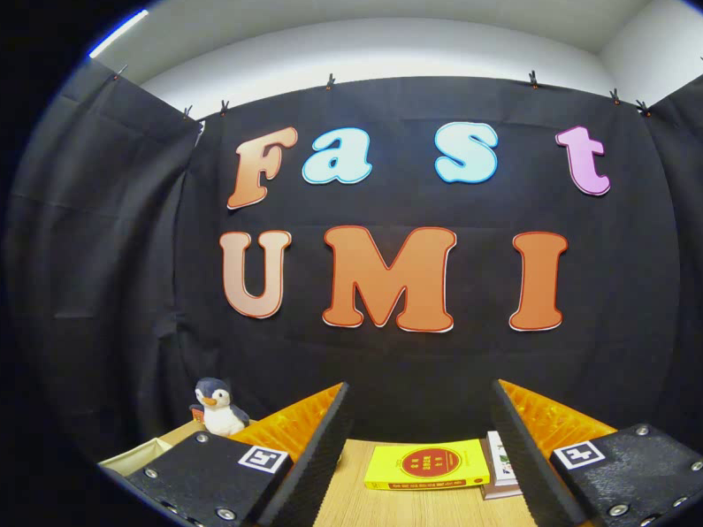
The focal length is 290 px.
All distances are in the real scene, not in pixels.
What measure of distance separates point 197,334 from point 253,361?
0.29 m

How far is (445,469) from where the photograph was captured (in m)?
0.43

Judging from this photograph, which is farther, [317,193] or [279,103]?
[279,103]

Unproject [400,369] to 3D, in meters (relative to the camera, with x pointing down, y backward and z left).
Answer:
(0.330, -0.735, -0.121)

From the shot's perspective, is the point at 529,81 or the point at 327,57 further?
the point at 327,57

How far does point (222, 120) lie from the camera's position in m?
1.07

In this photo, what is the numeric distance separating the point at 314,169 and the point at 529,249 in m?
0.70

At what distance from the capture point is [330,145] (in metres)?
0.88

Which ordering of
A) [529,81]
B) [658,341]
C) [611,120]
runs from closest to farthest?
1. [658,341]
2. [611,120]
3. [529,81]

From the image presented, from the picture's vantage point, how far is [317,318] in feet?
2.71

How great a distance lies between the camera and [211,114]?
3.670 feet

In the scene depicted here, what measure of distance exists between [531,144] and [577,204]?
0.26m

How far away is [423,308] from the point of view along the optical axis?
2.407 feet

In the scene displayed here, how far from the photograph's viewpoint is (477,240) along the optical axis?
70.8cm

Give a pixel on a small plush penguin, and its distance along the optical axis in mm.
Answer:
[218, 407], 613 mm

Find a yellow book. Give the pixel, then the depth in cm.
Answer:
(426, 466), 45.6 cm

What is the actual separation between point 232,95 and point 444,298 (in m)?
1.47

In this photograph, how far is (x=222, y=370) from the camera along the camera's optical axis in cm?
93.8

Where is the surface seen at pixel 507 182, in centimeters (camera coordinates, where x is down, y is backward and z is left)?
(-26.8, -69.9, -42.3)
